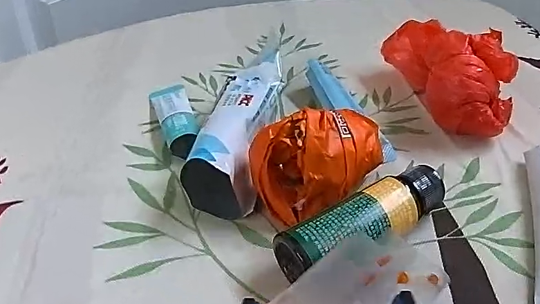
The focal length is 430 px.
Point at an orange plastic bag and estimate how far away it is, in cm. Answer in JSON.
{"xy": [310, 160], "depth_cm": 15.2}
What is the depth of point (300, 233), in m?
0.138
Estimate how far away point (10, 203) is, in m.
0.182
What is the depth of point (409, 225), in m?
0.156
